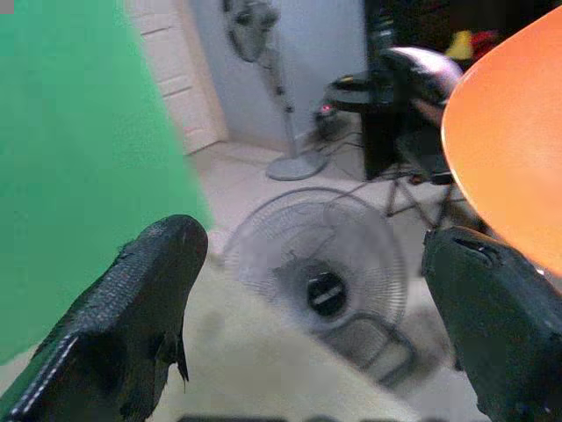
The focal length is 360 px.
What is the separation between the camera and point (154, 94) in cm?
30.9

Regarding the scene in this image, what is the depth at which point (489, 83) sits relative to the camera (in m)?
0.250

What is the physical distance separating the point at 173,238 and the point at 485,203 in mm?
192

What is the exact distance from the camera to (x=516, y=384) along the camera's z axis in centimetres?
6.5

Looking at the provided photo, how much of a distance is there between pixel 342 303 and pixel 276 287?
15.0 centimetres

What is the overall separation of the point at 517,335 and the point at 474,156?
0.193 meters

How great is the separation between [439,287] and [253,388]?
0.572 feet

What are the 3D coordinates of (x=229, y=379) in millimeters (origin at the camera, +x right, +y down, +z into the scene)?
(-34, 109, 238)

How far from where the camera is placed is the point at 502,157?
23.0 centimetres

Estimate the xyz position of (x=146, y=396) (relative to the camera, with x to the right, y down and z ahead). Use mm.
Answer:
(-26, 35, 69)

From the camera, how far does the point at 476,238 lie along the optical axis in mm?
82

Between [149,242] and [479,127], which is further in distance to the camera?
[479,127]

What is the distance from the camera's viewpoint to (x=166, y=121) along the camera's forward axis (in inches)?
12.71

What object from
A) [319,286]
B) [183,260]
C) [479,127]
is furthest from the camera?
[319,286]

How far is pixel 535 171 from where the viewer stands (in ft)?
0.730

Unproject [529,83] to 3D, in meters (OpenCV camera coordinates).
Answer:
(0.166, -0.086, 0.243)

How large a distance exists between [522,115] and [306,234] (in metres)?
0.625

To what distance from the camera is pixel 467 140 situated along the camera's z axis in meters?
0.236

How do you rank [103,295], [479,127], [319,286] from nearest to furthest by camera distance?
1. [103,295]
2. [479,127]
3. [319,286]

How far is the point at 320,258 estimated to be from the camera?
834 mm

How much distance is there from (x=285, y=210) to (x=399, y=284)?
0.993 feet

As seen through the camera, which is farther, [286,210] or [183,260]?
[286,210]

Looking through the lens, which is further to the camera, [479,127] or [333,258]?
[333,258]
